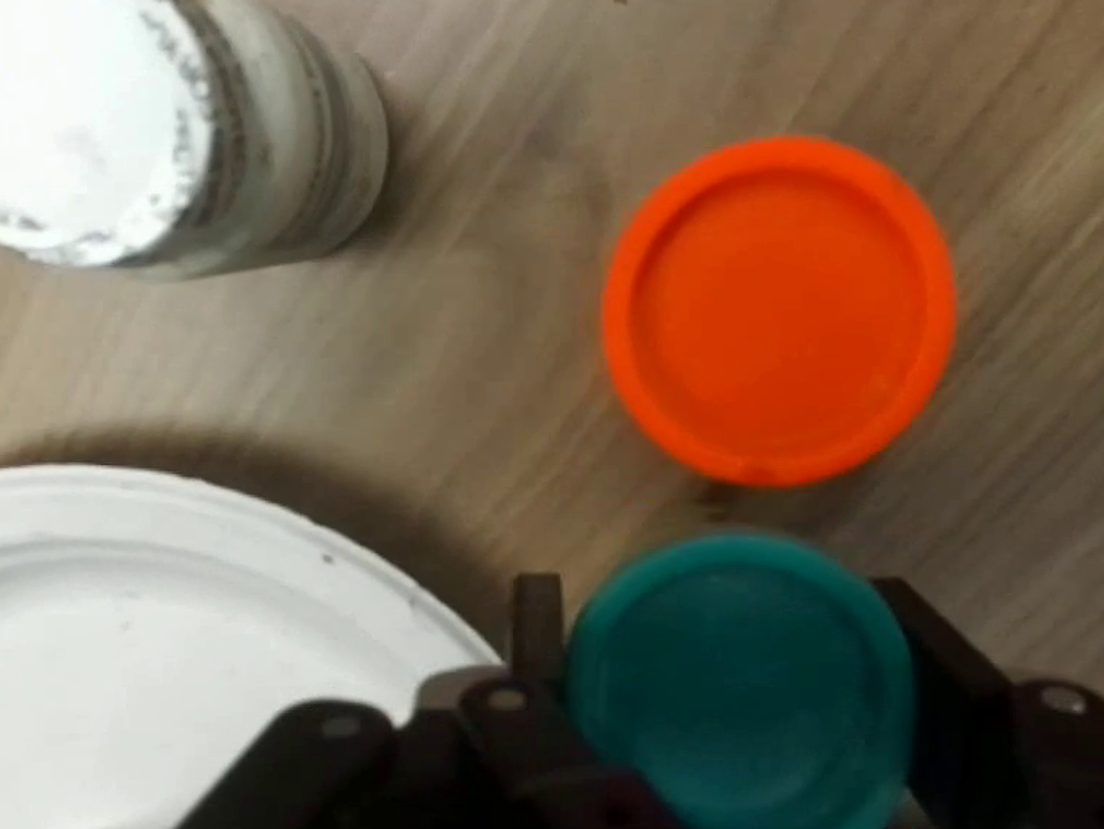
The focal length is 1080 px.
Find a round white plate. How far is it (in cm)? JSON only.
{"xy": [15, 658], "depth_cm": 24.7}
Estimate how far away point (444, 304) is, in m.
0.22
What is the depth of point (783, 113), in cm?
20.1
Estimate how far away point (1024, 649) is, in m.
0.22
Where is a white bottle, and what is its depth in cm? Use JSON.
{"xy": [151, 129], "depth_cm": 13.2}
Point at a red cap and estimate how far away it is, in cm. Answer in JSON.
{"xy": [777, 286], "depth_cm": 16.1}
